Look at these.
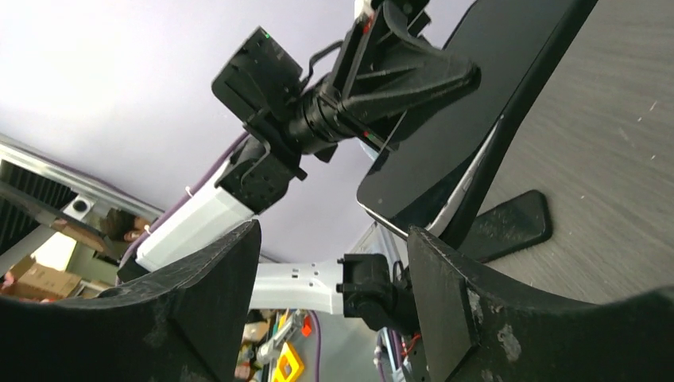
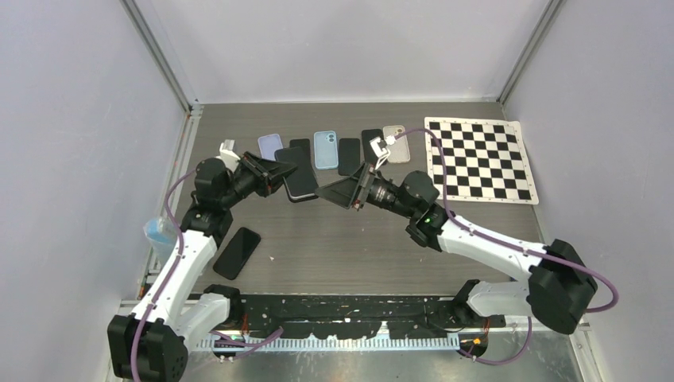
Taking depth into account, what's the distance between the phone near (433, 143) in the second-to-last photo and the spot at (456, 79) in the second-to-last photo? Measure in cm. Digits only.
3.4

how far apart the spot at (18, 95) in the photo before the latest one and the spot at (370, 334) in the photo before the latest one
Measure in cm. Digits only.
78.6

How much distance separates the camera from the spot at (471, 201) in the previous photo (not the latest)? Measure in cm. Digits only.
15.6

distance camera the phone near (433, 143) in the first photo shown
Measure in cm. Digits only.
17.9

